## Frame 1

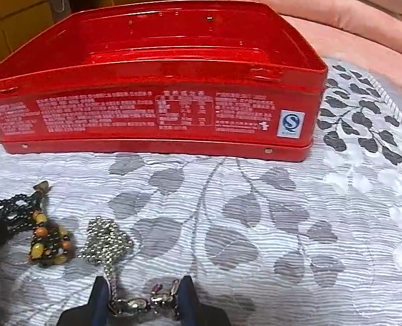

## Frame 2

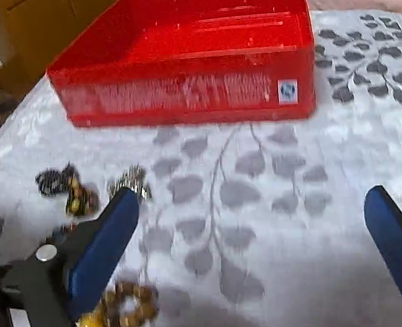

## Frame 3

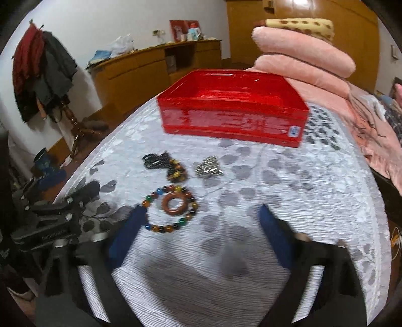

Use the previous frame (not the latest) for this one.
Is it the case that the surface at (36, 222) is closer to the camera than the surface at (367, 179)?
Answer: No
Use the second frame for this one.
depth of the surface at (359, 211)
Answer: 0.173 m
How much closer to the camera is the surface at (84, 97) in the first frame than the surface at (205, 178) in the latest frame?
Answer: 0.027 m
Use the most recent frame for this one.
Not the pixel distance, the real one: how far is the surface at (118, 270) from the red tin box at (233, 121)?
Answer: 0.242 m
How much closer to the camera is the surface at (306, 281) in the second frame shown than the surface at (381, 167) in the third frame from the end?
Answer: 0.038 m
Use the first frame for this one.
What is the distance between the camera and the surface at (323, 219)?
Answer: 0.157 m
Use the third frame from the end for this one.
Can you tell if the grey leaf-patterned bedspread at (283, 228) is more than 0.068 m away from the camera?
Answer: Yes
